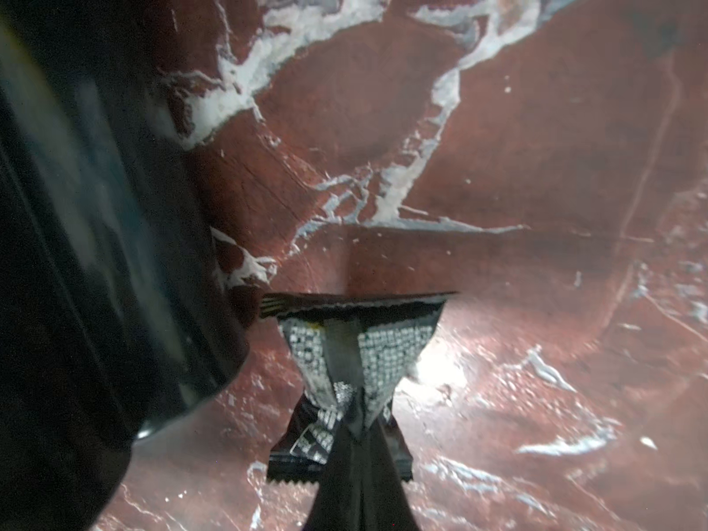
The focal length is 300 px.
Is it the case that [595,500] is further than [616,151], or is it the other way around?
[595,500]

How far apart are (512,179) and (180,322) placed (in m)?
0.127

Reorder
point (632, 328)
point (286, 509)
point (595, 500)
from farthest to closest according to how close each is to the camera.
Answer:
1. point (286, 509)
2. point (595, 500)
3. point (632, 328)

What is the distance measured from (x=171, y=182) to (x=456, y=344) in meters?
0.128

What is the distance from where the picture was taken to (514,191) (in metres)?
0.105

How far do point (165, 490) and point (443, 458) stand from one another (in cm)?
19.6

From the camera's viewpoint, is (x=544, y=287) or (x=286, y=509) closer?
(x=544, y=287)

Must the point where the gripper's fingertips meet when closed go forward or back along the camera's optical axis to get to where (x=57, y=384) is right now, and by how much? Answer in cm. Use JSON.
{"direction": "back", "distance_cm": 1.8}

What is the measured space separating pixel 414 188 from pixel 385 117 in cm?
2.7

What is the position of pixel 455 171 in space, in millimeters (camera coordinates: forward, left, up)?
(109, -37, 32)

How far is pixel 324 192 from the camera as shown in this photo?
0.405 feet

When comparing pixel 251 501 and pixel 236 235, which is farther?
pixel 251 501

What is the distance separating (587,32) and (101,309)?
0.167m

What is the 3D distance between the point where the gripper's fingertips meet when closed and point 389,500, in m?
0.033

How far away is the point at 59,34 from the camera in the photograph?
0.285 ft

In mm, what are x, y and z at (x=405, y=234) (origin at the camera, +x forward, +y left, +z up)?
(119, -20, 12)

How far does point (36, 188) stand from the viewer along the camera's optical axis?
8.2 centimetres

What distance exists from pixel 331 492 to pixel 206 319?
7.7 centimetres

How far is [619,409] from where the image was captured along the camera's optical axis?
0.381 ft

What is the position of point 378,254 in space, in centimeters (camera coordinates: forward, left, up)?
(12.5, -1.0, 0.4)

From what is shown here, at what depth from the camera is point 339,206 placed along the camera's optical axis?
0.405ft

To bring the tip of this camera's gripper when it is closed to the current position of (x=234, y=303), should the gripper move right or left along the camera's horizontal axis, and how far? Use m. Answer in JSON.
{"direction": "left", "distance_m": 0.061}

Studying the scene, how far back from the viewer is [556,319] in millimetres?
113

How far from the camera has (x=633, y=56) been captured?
0.087 m

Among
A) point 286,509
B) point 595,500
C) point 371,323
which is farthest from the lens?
point 286,509

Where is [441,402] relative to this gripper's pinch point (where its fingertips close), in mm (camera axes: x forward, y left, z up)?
(39, -38, -8)

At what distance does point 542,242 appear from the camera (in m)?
0.107
